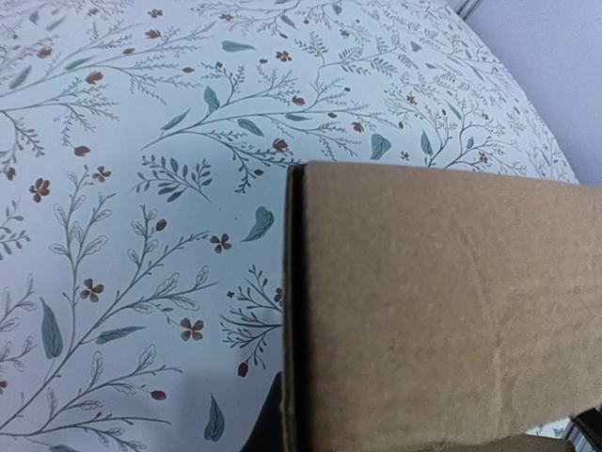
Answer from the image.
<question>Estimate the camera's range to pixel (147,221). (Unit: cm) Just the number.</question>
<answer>18.0</answer>
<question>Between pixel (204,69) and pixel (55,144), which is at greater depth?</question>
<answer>pixel (204,69)</answer>
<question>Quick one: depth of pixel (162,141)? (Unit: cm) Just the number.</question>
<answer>20.4</answer>
